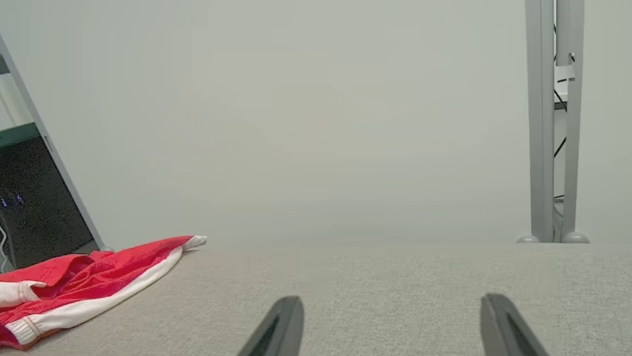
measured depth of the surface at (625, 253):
335 mm.
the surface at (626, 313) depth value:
255 mm.
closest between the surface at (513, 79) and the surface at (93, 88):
The surface at (513, 79).
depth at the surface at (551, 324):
260 mm.
